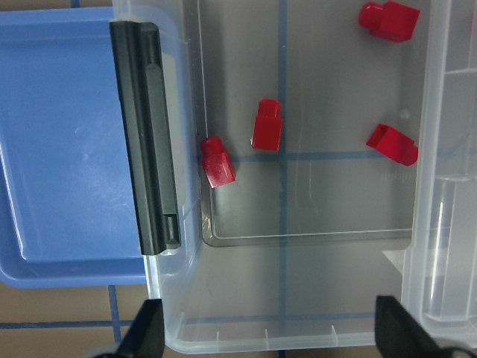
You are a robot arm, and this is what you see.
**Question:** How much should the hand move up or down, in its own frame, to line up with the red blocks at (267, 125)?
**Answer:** You'd move 3.6 in up.

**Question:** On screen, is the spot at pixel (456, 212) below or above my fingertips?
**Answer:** The spot at pixel (456, 212) appears above the fingertips in the photo.

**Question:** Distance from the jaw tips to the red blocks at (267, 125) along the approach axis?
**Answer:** 9.4 in ahead.

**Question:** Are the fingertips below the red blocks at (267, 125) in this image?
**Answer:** Yes.

